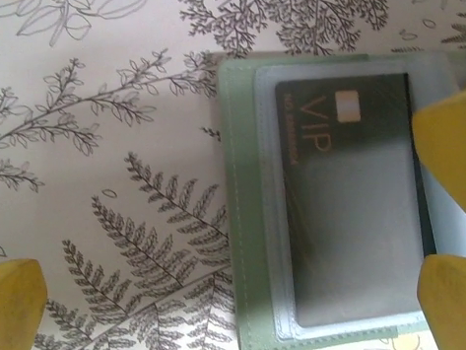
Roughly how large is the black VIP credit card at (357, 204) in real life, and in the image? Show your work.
Real size ≈ 8.7 cm
Opposite edges: (345, 78), (368, 318)
Apparent size = √((368 - 345)² + (318 - 78)²) = 241 px
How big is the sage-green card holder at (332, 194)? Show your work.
Real size ≈ 10.3 cm
Opposite edges: (336, 57), (354, 340)
Apparent size = √((354 - 336)² + (340 - 57)²) = 284 px
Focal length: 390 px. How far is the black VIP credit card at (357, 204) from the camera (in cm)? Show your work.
Depth = focal length · real size / apparent size = 390 · 8.7 / 241 = 14.1 cm
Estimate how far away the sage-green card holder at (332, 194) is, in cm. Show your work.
Depth = focal length · real size / apparent size = 390 · 10.3 / 284 = 14.1 cm
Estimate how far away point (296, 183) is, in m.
0.135
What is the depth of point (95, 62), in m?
0.141
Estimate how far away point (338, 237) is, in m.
0.136
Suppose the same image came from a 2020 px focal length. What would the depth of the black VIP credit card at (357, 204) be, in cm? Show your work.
Depth = focal length · real size / apparent size = 2020 · 8.7 / 241 = 72.9 cm
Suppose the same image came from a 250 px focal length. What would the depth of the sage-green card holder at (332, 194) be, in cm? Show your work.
Depth = focal length · real size / apparent size = 250 · 10.3 / 284 = 9.1 cm
